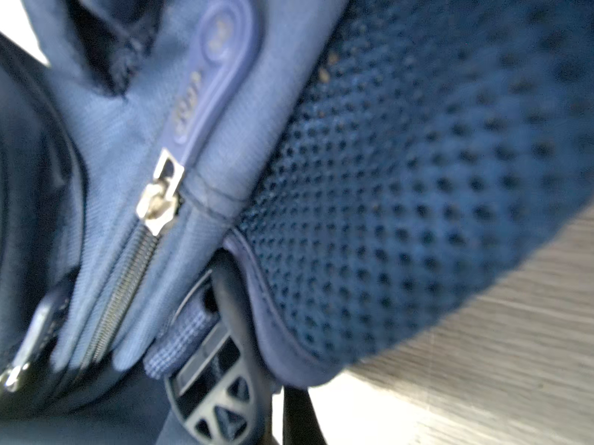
Query: what's the real distance the pale metal zip slider at (161, 197) to the spot at (557, 356)
A: 12.2 cm
B: 30.3 cm
C: 19.3 cm
Result: A: 12.2 cm
Query: farther from camera: the spot at (426, 430) or the pale metal zip slider at (161, 197)?
A: the pale metal zip slider at (161, 197)
B: the spot at (426, 430)
Result: B: the spot at (426, 430)
Query: Can you tell if the spot at (49, 17) is closer to the camera than the spot at (61, 269)?
A: No
B: Yes
Result: B: Yes
Query: What is the distance between the spot at (13, 73) and the spot at (477, 421), measured point to point?
A: 33.7 cm
B: 8.7 cm
C: 17.1 cm
Result: C: 17.1 cm
